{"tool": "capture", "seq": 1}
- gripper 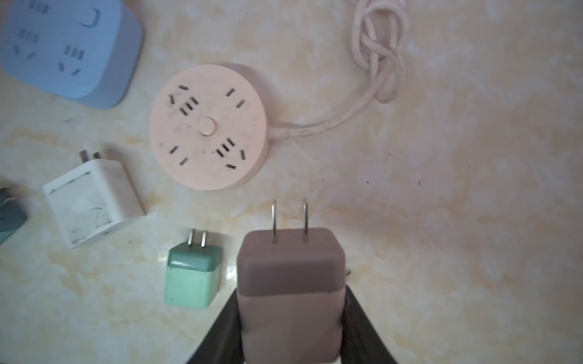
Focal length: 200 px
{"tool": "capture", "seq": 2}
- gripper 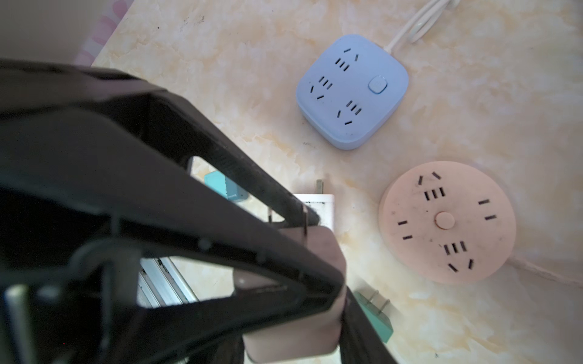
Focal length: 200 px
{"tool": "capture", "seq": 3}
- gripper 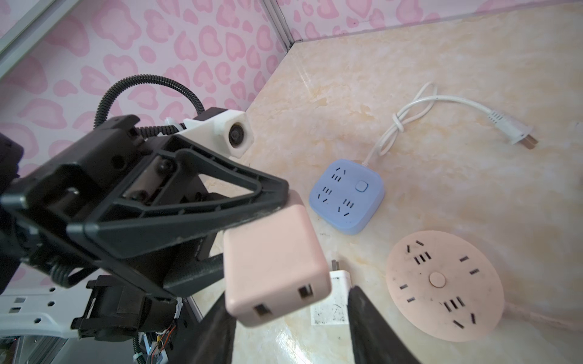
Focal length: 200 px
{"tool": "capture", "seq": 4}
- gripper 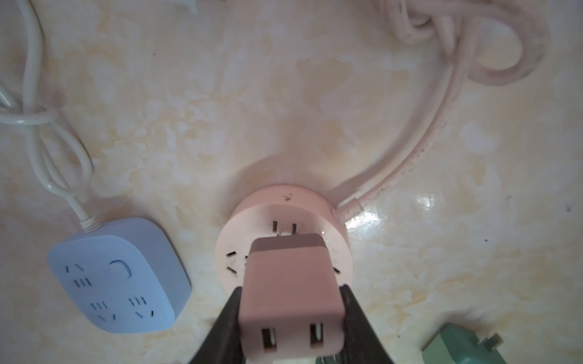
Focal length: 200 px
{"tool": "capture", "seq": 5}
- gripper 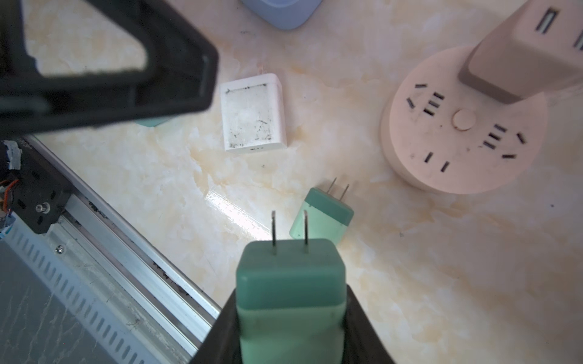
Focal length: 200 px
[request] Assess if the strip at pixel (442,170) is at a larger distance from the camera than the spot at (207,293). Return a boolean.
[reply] false
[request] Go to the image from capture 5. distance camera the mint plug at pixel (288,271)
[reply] about 66 mm
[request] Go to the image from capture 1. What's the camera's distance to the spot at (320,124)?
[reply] about 186 mm
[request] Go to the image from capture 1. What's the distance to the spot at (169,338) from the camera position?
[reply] about 200 mm
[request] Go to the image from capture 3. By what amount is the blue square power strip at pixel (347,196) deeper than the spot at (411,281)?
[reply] about 82 mm
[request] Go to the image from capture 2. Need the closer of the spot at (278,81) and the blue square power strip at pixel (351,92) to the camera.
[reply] the blue square power strip at pixel (351,92)
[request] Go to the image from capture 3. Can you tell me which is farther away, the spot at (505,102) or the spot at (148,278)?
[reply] the spot at (505,102)
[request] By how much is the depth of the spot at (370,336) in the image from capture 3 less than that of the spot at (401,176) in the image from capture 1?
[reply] 131 mm
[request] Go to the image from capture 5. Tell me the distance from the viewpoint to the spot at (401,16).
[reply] about 182 mm
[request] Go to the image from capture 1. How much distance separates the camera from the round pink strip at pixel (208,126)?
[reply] about 173 mm
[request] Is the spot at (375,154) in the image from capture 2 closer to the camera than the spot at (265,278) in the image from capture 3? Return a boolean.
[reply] false
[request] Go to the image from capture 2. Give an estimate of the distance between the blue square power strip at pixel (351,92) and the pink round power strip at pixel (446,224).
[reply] about 148 mm
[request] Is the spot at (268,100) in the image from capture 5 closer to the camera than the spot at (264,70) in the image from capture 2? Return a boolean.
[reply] true
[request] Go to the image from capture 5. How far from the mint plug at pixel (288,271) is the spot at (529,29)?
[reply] about 161 mm
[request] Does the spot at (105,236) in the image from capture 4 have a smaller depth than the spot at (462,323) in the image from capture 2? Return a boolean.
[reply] true
